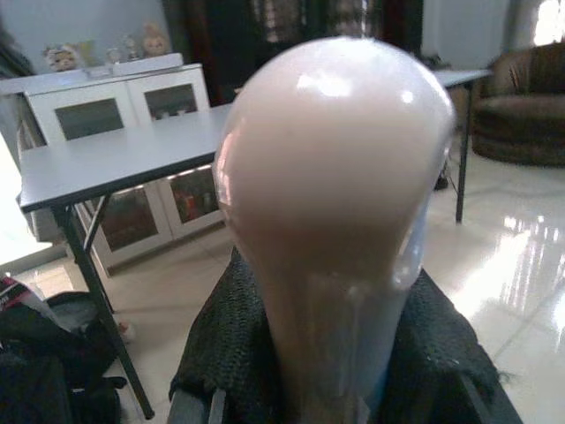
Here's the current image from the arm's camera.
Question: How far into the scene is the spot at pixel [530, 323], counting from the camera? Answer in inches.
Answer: about 41.9 inches

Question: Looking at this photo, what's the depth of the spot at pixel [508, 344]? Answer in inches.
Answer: about 39.8 inches

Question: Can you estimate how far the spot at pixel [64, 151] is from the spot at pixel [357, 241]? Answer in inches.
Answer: about 46.3 inches

